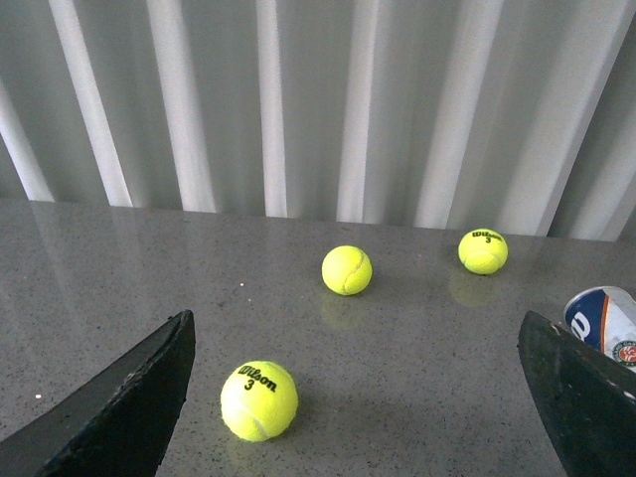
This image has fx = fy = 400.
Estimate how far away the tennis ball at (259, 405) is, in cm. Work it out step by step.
True size ≈ 6.5 cm
Edges: (259, 361), (259, 440)
Apparent size = 440 - 361 = 79 px
Depth = focal length * true size / apparent size = 400 * 6.5 / 79 = 32.9 cm
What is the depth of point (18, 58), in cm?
62.5
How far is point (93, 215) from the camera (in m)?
0.697
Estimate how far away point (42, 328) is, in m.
0.460
